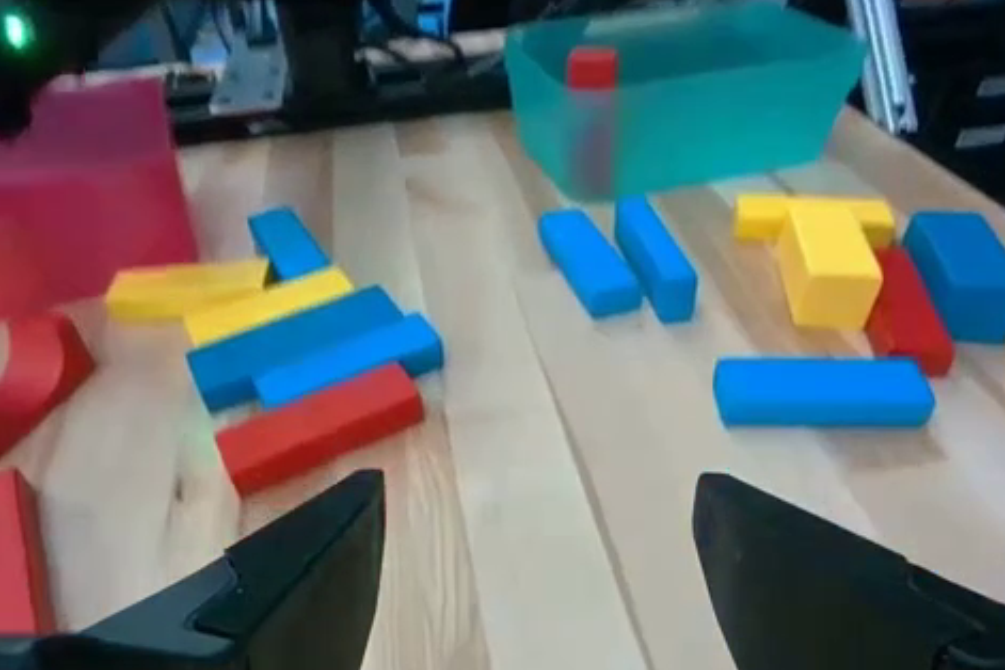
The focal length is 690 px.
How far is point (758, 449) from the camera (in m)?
0.26
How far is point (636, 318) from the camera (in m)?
0.32
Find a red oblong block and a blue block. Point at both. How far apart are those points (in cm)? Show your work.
Red oblong block: pixel (907, 333), depth ≈ 27.7 cm
Blue block: pixel (775, 391), depth ≈ 25.8 cm
Offset in the image plane ≈ 6.6 cm
Depth offset = 27.7 - 25.8 = 1.9 cm
Straight-line distance = √(offset in the image plane² + depth offset²) = √(6.6² + 1.9²) = 6.9 cm
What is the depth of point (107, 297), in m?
0.33
